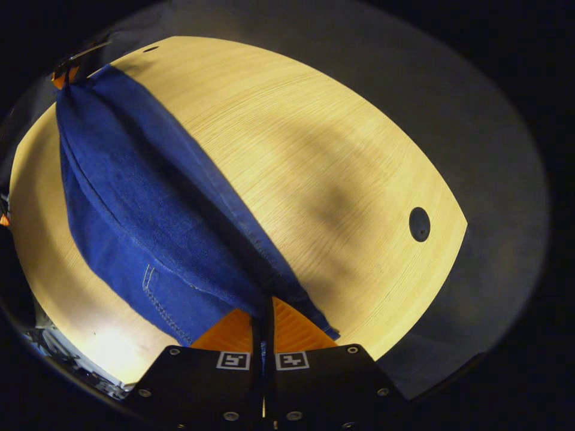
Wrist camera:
Query: How far are the surface at (353, 318) and the surface at (389, 121) from each other?
A: 0.700 m
B: 0.321 m
Result: B
Query: What is the depth value of the surface at (258, 152)?
A: 0.025 m
B: 0.097 m
C: 0.191 m
D: 0.050 m
Result: C
Query: How far does the surface at (389, 121) lie from the point of view of this shot?
A: 0.124 m
B: 0.063 m
C: 0.242 m
Result: C
Query: Pick the nearer of the surface at (261, 87) and the surface at (293, 253).
A: the surface at (293, 253)
B: the surface at (261, 87)
Result: A
Query: How far is the surface at (160, 272) located from the surface at (261, 87)?
A: 0.479 m
B: 0.169 m
C: 0.284 m
D: 0.100 m
Result: C
